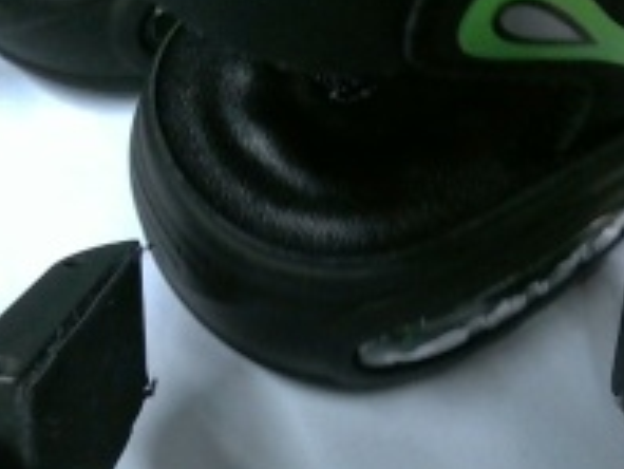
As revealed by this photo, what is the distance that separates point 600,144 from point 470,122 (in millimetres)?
16

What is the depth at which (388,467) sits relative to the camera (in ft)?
0.347

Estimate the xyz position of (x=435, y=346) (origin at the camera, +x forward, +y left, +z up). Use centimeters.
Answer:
(8.9, -1.6, -1.5)

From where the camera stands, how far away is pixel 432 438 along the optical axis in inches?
4.23

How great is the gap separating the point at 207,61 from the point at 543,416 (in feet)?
0.244

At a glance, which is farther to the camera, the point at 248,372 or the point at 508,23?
the point at 248,372

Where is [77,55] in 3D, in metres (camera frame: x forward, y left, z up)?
(0.132, 0.045, 0.034)

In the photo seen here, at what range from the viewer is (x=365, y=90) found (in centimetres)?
9.0

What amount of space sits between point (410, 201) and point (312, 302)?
1.7 centimetres

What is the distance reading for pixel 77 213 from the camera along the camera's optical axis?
0.426 ft

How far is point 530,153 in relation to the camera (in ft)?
0.279

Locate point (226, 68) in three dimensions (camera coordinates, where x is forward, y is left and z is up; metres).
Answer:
(0.094, 0.012, 0.023)

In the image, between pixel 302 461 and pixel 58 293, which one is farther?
pixel 302 461

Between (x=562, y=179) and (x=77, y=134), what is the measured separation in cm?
9.6

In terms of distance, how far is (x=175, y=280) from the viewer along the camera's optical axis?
0.303 feet

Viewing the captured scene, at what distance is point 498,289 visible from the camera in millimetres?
84

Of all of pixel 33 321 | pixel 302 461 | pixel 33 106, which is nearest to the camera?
pixel 33 321

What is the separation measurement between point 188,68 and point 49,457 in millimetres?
54

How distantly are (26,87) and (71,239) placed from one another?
0.041m

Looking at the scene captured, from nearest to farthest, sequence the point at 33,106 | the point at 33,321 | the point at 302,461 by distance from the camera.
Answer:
the point at 33,321
the point at 302,461
the point at 33,106

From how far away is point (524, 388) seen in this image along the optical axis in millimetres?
111

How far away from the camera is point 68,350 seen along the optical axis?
6.7 centimetres

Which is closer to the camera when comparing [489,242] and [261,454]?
[489,242]
